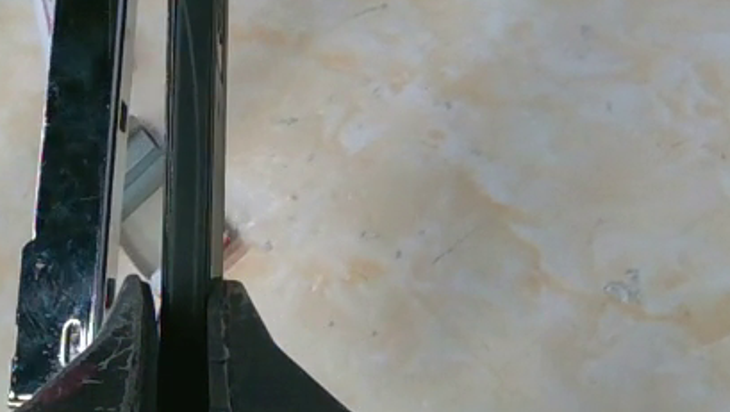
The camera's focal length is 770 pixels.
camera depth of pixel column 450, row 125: 30.3 centimetres
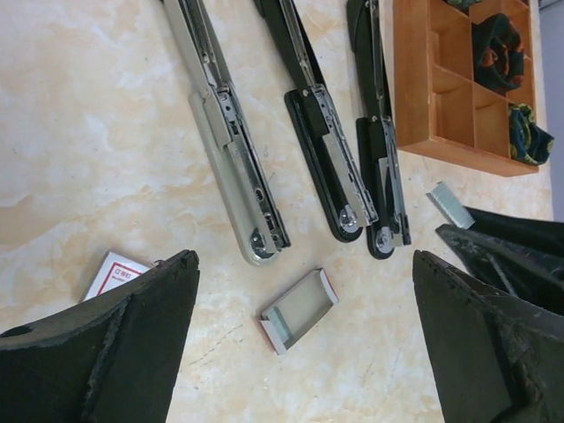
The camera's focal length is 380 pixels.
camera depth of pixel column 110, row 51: 27.9 centimetres
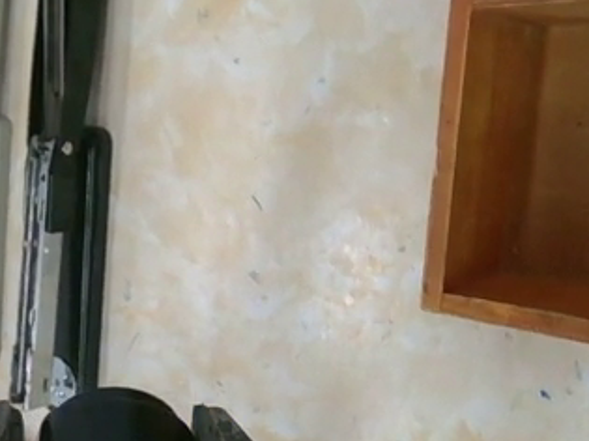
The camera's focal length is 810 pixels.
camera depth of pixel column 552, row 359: 28.3 centimetres
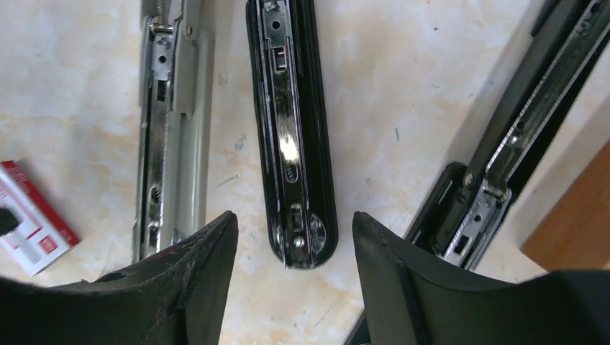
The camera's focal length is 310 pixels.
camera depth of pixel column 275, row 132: 16.4 centimetres
